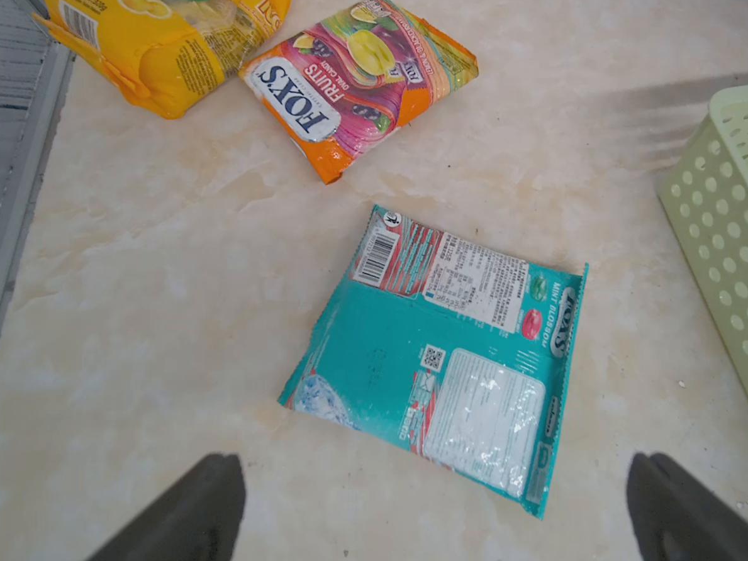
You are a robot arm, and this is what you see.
Q: How much further along its pointing direction must the tool tip go to reach the level of the teal packet located at <432, 355> in cm?
A: About 13.0 cm along the axis.
Q: Which way, and how far, should the hand shift sideways to be centered on the teal packet located at <432, 355> in cm?
A: Close to 0.6 cm right.
